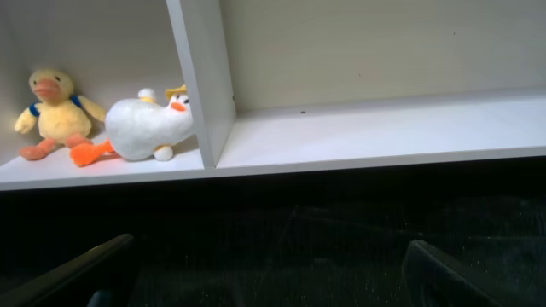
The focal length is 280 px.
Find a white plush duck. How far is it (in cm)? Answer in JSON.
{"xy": [148, 127], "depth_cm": 32.8}
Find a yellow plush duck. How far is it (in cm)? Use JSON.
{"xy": [57, 113], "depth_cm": 40.1}
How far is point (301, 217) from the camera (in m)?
0.365
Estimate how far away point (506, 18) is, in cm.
40.9
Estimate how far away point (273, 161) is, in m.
0.324
